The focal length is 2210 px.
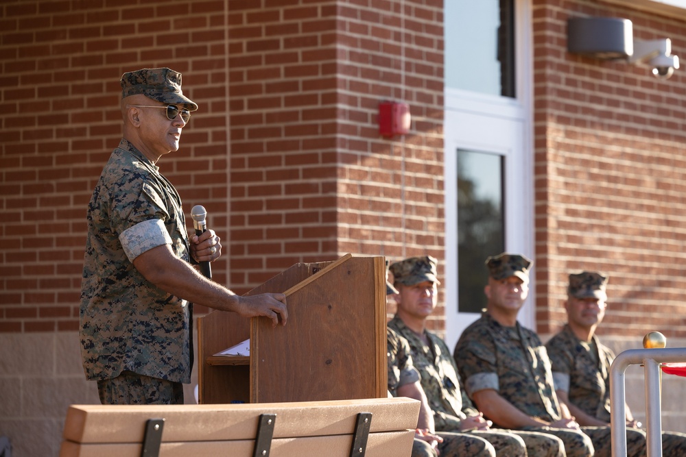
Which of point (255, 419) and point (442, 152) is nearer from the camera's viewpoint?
point (255, 419)

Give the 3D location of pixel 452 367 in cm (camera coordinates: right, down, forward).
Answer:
(62, 79, 1244)

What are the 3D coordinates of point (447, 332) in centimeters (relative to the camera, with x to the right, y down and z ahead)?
(72, 71, 1511)

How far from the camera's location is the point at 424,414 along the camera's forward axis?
435 inches

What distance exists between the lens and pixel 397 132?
13604 millimetres

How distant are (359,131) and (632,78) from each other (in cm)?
426

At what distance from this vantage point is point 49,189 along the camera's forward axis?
14.4m

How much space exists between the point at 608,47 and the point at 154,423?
35.7ft

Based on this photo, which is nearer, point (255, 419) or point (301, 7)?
point (255, 419)

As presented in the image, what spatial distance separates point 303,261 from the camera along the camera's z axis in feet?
42.9

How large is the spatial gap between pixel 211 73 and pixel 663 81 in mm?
5075

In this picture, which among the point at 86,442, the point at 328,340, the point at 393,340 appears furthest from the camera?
the point at 393,340

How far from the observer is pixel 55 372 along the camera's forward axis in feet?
45.8

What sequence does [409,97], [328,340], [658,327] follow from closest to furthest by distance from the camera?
[328,340] → [409,97] → [658,327]

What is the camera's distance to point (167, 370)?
7.54 meters

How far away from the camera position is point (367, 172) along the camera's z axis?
13.5 m

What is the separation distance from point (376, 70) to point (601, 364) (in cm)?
241

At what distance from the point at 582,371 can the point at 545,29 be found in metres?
3.13

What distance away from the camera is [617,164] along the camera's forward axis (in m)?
16.8

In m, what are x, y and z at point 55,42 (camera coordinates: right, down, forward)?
(-1.90, -1.23, 14.56)

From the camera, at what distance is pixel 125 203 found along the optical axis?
289 inches

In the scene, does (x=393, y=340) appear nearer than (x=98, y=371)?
No

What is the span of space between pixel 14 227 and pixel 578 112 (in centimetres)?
440
